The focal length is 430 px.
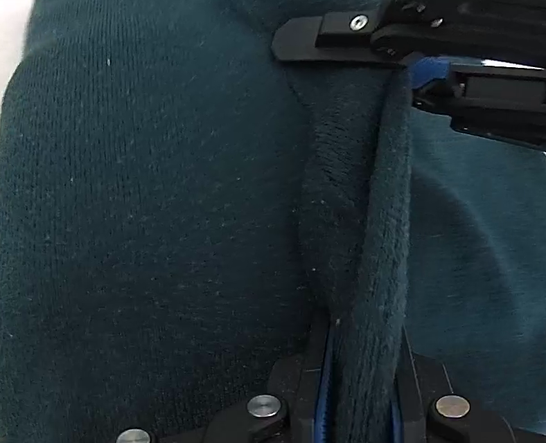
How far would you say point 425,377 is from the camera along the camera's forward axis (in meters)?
0.085

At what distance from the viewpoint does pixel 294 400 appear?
8.2 cm

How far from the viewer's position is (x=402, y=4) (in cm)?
8.5

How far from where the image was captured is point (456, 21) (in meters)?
0.082

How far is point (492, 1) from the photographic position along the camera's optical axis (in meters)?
0.069

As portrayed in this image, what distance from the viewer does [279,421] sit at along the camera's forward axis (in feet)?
0.247

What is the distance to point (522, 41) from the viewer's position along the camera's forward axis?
77mm

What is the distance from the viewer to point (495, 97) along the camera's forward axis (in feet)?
0.383

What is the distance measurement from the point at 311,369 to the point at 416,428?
1.08 inches

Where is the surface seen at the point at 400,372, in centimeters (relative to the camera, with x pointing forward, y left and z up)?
(8.8, -2.7, -3.4)

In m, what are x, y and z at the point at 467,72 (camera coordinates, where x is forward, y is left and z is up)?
(0.123, -0.062, 0.049)
